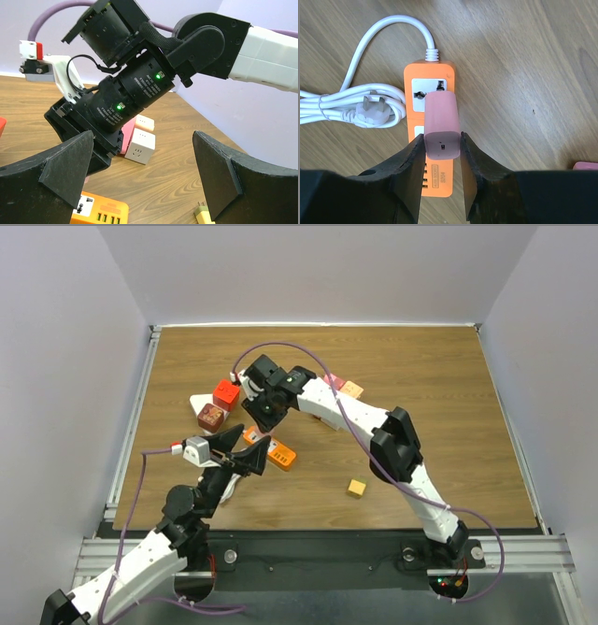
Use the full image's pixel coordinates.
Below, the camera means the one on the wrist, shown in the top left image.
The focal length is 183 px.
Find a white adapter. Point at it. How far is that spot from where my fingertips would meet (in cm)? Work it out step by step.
Where the fingertips would meet: at (143, 134), depth ~ 14.9 cm
White adapter: at (139, 145), depth ~ 43.3 cm
Forward = object depth - fingertip depth = 43.3 - 14.9 = 28.4 cm
Right of the fingertips ~ -1.9 cm
Down from the fingertips ~ 5.7 cm
Distance = sqrt(forward**2 + right**2 + down**2) = sqrt(28.4**2 + (-1.9)**2 + 5.7**2) = 29.0 cm
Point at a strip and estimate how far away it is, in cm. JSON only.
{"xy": [100, 212], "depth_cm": 28.5}
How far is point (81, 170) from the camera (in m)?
0.12
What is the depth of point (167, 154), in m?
0.53
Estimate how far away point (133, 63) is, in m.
0.21
